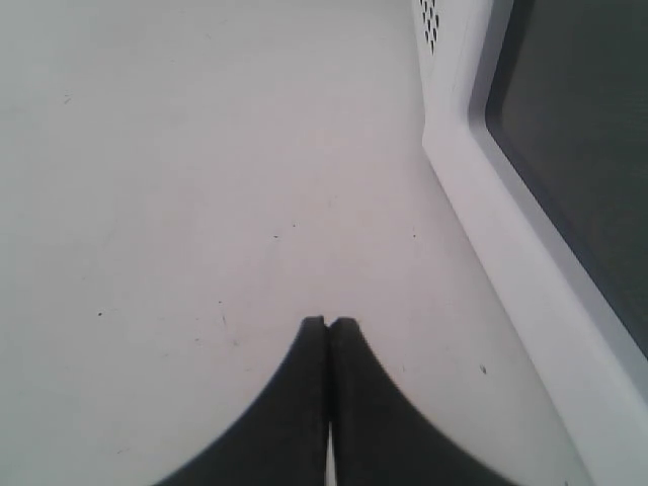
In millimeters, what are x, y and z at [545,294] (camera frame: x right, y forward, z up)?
(101, 227, -33)

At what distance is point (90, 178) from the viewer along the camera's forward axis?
1.197 feet

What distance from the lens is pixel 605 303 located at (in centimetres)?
20.4

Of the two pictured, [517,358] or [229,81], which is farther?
[229,81]

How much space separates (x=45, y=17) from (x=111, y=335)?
1.517 feet

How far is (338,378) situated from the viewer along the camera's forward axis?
0.09m

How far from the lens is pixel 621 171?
197 millimetres

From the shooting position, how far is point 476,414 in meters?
0.24

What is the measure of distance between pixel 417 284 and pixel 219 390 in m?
0.13

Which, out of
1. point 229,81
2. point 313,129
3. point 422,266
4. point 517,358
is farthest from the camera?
point 229,81

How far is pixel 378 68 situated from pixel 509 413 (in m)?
0.35

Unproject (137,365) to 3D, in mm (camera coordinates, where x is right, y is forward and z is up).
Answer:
(-94, 256, -73)

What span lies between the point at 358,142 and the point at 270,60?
160 mm

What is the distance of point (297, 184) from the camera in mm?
362

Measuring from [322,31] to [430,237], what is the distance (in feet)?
1.03

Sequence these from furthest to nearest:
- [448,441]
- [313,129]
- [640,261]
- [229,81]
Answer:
1. [229,81]
2. [313,129]
3. [640,261]
4. [448,441]

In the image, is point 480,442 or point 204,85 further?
point 204,85

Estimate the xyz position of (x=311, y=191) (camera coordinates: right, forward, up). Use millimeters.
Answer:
(-8, 356, 21)

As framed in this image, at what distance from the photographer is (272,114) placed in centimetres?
42.8

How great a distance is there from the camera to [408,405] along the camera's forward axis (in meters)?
0.08

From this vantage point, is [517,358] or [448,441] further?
[517,358]

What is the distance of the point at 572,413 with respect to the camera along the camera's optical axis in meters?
0.22

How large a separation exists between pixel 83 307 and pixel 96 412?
66mm
